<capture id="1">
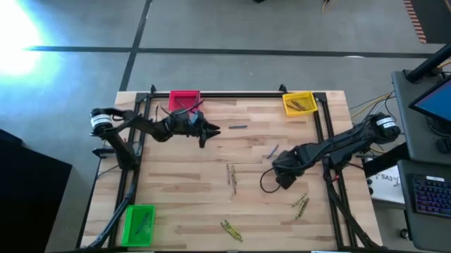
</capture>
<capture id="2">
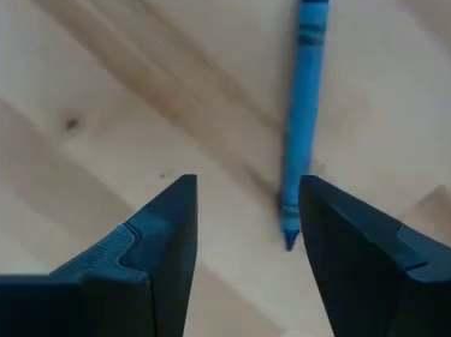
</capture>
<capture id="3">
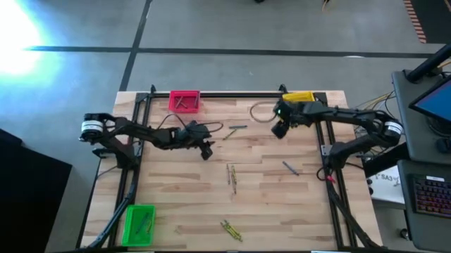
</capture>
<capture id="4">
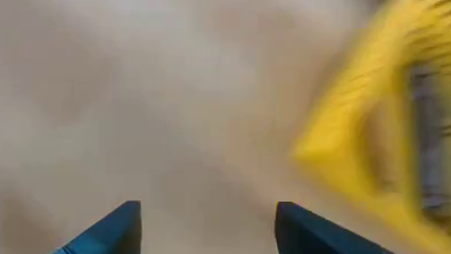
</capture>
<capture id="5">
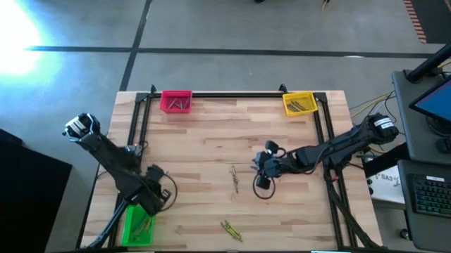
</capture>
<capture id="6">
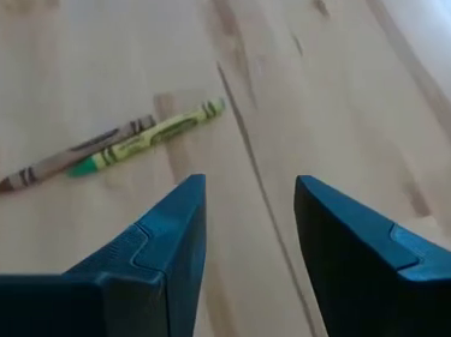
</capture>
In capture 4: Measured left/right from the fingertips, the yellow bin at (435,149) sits 128 mm right.
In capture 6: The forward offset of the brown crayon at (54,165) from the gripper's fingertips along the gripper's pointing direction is 93 mm.
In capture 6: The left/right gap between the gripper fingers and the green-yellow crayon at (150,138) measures 52 mm left.
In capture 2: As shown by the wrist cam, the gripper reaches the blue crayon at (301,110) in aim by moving up.
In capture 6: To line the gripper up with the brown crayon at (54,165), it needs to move 101 mm left.
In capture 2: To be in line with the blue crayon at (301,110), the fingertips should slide 15 mm right.
